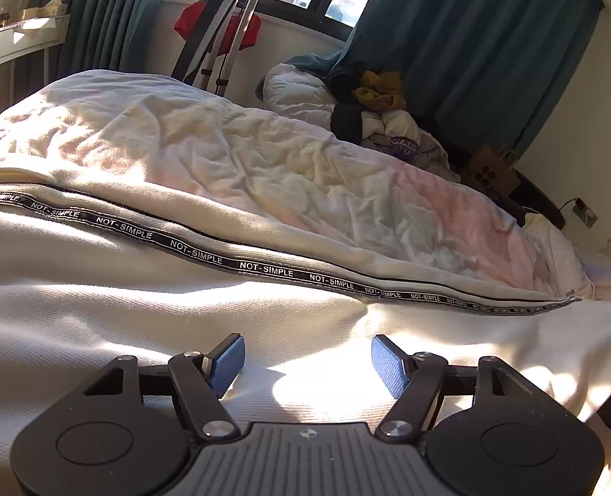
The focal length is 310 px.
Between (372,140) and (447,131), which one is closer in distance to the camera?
(372,140)

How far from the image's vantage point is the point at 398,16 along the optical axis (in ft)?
3.539

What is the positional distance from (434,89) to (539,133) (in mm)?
882

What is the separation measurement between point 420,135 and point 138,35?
1382mm

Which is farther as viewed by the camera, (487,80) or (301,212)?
(487,80)

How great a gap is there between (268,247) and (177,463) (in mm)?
199

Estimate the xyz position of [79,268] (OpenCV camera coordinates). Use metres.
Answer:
(-0.135, 0.010, 0.146)

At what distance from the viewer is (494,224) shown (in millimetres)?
586

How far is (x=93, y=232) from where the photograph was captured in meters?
0.163

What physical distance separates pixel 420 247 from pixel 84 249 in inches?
15.66

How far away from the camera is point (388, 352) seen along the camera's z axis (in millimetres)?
115

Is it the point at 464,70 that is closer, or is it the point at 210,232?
the point at 210,232

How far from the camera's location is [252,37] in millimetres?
1146

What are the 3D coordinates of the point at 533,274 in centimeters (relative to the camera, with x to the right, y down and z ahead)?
(48.7, 4.7, 51.8)

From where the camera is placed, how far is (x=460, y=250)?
0.464 m

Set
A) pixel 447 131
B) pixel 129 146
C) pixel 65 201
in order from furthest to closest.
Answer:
1. pixel 447 131
2. pixel 129 146
3. pixel 65 201

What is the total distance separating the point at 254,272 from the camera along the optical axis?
21.5 cm

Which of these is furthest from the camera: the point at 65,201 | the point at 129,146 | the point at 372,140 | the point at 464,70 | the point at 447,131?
the point at 447,131

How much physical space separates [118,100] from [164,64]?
1.242 m

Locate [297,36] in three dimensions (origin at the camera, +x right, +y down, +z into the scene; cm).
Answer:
(-4.4, -104.4, 123.3)

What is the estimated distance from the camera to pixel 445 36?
118.7 centimetres

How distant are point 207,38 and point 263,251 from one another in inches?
32.92

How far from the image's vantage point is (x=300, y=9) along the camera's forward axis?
120.2cm
